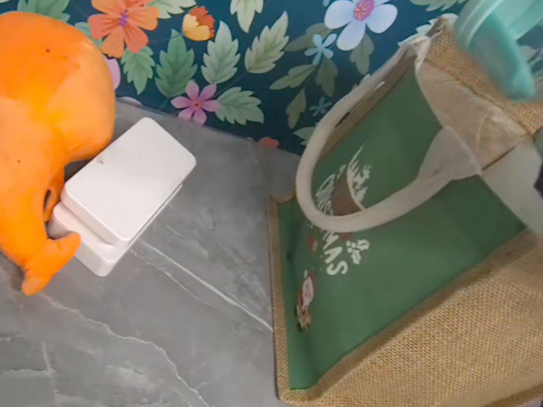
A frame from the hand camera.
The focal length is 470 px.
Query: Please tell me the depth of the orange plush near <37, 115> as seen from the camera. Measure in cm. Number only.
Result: 34.7
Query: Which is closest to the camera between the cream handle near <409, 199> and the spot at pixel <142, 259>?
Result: cream handle near <409, 199>
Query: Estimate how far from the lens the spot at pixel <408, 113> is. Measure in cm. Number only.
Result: 38.6
